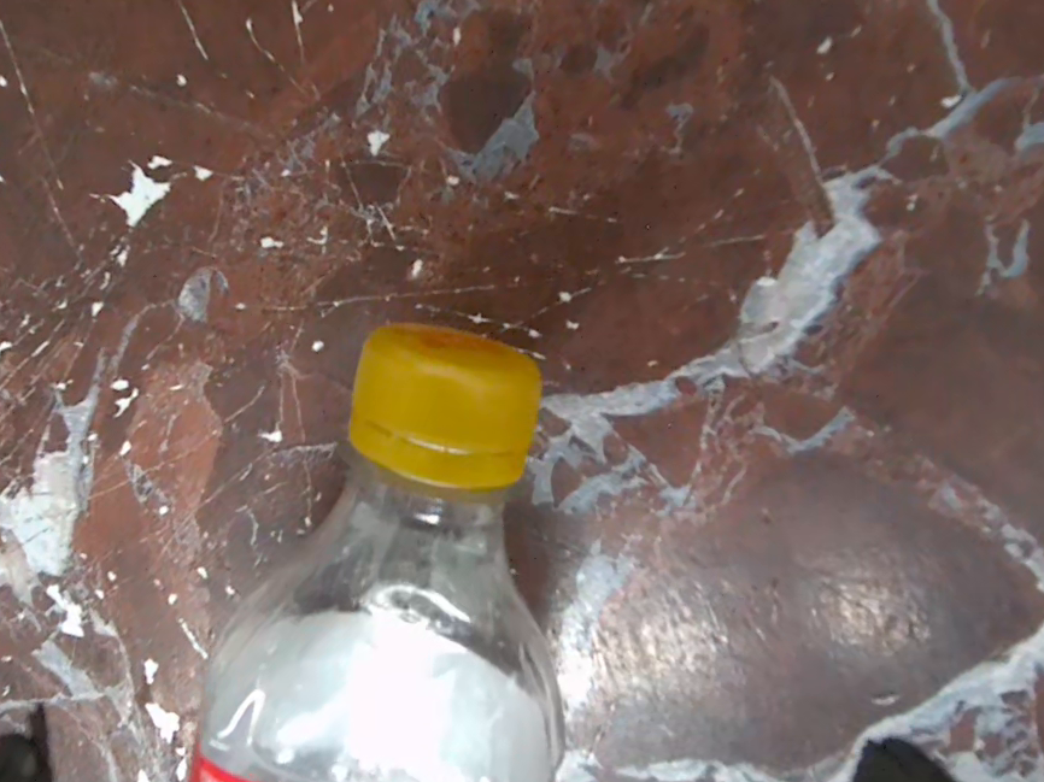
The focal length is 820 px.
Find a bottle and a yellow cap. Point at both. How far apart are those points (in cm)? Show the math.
Bottle: at (385, 722), depth: about 12.4 cm
Yellow cap: at (449, 391), depth: about 12.1 cm
Offset in the image plane: about 4.8 cm
Depth offset = 12.4 - 12.1 = 0.3 cm
Straight-line distance = sqrt(offset in the image plane^2 + depth offset^2) = sqrt(4.8^2 + 0.3^2) = 4.8 cm
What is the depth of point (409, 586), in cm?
12.8
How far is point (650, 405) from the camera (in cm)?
15.9
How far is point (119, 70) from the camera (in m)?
0.168
